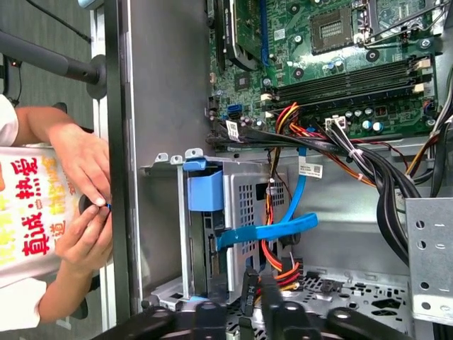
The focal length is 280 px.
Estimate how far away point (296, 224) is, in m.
0.174
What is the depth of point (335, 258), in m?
0.312
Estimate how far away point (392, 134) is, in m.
0.271
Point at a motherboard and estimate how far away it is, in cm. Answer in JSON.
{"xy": [352, 60], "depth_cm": 28.5}
